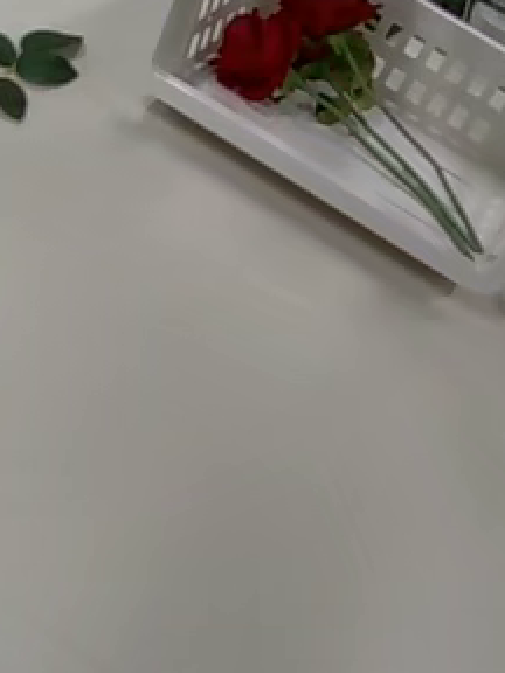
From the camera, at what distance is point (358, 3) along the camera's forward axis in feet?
2.662

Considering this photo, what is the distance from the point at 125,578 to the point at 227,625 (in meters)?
0.059

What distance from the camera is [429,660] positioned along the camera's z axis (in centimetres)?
51.5

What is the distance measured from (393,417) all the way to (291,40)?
1.176 feet

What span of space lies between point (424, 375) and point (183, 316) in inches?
7.36

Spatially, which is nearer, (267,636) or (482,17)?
(267,636)

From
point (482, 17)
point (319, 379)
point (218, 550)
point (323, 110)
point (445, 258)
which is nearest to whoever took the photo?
point (218, 550)

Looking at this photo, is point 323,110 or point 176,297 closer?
point 176,297

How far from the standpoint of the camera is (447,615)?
0.540 metres

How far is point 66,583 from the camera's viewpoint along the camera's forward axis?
467 millimetres

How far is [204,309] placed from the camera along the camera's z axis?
63.9 centimetres

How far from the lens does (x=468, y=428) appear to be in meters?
0.657

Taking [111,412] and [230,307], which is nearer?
[111,412]

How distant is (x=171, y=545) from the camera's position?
19.81 inches

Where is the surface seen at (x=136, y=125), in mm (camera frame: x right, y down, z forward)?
(-96, -178, 759)

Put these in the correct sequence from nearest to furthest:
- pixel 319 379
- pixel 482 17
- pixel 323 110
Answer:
pixel 319 379
pixel 323 110
pixel 482 17

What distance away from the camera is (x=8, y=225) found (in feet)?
2.040

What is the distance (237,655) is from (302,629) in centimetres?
4.2

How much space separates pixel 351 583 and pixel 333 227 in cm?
32.9

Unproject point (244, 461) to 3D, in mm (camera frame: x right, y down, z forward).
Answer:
(-5, 75, 562)

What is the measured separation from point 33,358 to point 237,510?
15.1cm

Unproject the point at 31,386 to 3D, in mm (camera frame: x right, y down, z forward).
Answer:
(-128, 29, 539)

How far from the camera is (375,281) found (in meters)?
0.735
